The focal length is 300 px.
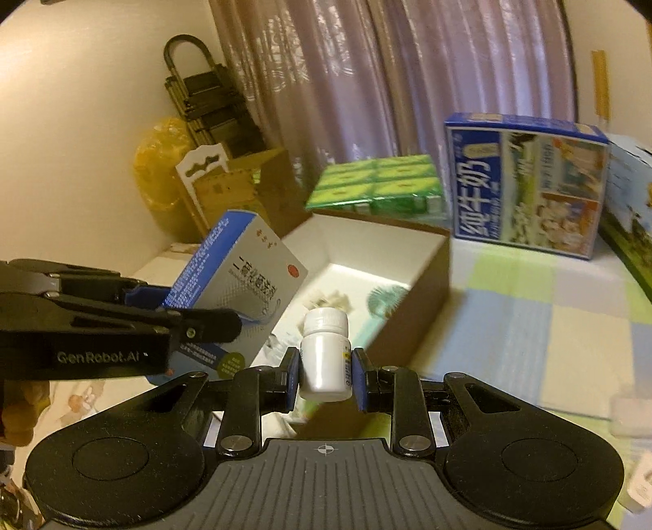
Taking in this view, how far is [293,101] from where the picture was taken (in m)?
1.530

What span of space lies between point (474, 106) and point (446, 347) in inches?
48.76

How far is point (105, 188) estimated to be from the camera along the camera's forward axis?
3.860ft

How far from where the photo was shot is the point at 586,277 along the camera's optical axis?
1.228 feet

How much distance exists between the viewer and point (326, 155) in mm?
1683

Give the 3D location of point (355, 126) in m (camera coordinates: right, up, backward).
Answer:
(0.152, 0.820, -1.476)

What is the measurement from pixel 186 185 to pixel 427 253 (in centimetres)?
124.1

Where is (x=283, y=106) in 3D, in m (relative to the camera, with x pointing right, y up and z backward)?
(-0.260, 1.026, -1.580)

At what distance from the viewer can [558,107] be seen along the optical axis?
2.861 ft

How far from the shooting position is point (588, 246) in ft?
1.251

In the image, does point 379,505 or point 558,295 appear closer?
point 379,505

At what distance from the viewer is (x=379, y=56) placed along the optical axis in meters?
1.128

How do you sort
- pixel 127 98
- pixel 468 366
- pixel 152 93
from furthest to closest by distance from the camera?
1. pixel 152 93
2. pixel 127 98
3. pixel 468 366

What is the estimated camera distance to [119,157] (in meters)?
1.193

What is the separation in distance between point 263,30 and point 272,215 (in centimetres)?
116.1

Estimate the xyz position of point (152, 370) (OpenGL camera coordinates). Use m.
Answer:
(-0.068, -0.035, -0.101)

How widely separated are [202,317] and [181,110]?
1751 mm

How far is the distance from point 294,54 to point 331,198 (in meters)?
1.306

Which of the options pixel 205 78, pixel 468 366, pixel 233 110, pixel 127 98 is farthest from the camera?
pixel 233 110

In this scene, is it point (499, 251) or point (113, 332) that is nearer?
point (113, 332)

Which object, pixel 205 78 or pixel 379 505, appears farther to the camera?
pixel 205 78

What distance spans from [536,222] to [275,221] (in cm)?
100.7

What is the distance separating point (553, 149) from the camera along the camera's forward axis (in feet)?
1.088
